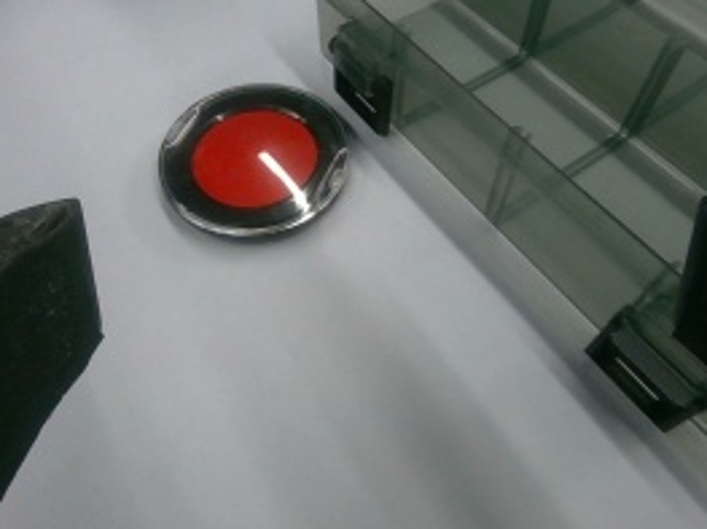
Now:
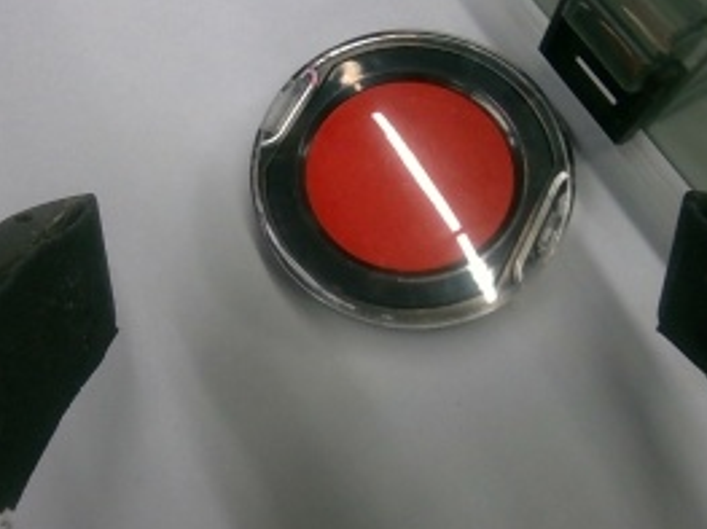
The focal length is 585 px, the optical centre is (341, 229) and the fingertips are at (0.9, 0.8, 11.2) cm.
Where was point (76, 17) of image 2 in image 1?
[54, 94]
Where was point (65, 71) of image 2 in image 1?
[47, 124]
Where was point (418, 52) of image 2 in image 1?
[259, 94]
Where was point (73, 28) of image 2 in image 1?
[52, 100]
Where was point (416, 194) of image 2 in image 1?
[261, 167]
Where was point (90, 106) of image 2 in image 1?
[61, 141]
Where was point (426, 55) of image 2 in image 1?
[264, 95]
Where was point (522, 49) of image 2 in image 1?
[327, 91]
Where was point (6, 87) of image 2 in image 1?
[9, 135]
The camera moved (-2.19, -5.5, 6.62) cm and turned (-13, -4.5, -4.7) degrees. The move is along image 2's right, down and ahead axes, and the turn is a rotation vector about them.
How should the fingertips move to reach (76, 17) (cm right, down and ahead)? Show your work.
Same point in image 1: (54, 94)
Lens distortion: small
With the camera's turn undone = (54, 94) rotated by (13, 4.5, 4.7) degrees = (105, -72)
Shift in y = -72 − 17 = -89 px
Pixels from centre = -72 − 229 = -301 px
Depth = (focal length × move down − pixels from centre × move ahead) / shift = (585 × (-5.5) − (-301) × 6.62) / (-89) = (-3217.5 − (-1992.62)) / (-89) = -1224.88 / (-89) = 13.8 cm
Right of the camera = (x − centre x) × depth / focal length = (76 − 341) × 13.8 / 585 = -6.3 cm
Down from the camera = (y − centre y) × depth / focal length = (17 − 229) × 13.8 / 585 = -5.0 cm
Offset = (right, down, depth) − fingertips = (-6.3, -5.0, 13.8) − (0.9, 0.8, 11.2) = (-7.2, -5.8, 2.6) cm
Would the fingertips close on that exact spot? no
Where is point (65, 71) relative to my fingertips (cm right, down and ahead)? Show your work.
Same point in image 1: (47, 124)
Lens distortion: small
With the camera's turn undone = (47, 124) rotated by (13, 4.5, 4.7) degrees = (99, -38)
Shift in y = -38 − 71 = -109 px
Pixels from centre = -38 − 229 = -267 px
Depth = (focal length × move down − pixels from centre × move ahead) / shift = (585 × (-5.5) − (-267) × 6.62) / (-109) = (-3217.5 − (-1767.54)) / (-109) = -1449.96 / (-109) = 13.3 cm
Right of the camera = (x − centre x) × depth / focal length = (65 − 341) × 13.3 / 585 = -6.3 cm
Down from the camera = (y − centre y) × depth / focal length = (71 − 229) × 13.3 / 585 = -3.6 cm
Offset = (right, down, depth) − fingertips = (-6.3, -3.6, 13.3) − (0.9, 0.8, 11.2) = (-7.2, -4.4, 2.1) cm
Would the fingertips close on that exact spot? no
